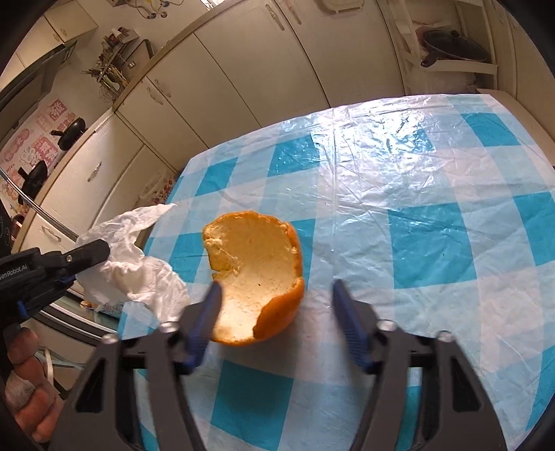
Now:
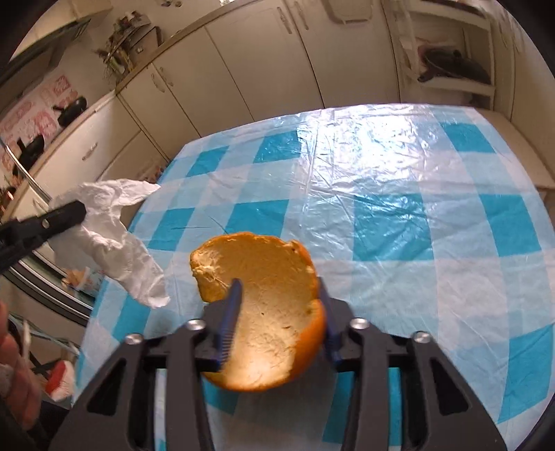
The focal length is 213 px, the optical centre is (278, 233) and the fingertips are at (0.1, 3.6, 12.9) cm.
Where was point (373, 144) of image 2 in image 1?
[398, 145]
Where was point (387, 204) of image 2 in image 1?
[425, 218]
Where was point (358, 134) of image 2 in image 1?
[379, 134]
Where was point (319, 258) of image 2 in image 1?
[358, 289]
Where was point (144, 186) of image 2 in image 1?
[158, 208]
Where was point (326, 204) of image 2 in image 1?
[358, 222]
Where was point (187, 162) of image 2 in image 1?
[195, 178]
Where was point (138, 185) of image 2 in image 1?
[152, 209]
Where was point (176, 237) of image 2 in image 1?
[193, 267]
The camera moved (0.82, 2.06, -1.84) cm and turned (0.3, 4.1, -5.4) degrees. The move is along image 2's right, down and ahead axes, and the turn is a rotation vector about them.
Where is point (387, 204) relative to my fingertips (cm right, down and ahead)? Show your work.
Same point in image 1: (425, 218)
Lens distortion: too large to triangulate
Depth ~ 14.0 cm
Right of the camera ~ 8.0 cm
Down from the camera ~ -2.1 cm
Offset = (right, down, depth) - fingertips = (8.0, -2.1, 14.0) - (0.1, 3.6, 12.9) = (7.9, -5.7, 1.1) cm
Between the fingers? no
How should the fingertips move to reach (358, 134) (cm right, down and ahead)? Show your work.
Same point in image 1: (379, 134)
Lens distortion: too large to triangulate
Depth ~ 19.6 cm
Right of the camera ~ 8.4 cm
Down from the camera ~ -10.4 cm
Offset = (right, down, depth) - fingertips = (8.4, -10.4, 19.6) - (0.1, 3.6, 12.9) = (8.3, -14.0, 6.7) cm
Between the fingers? no
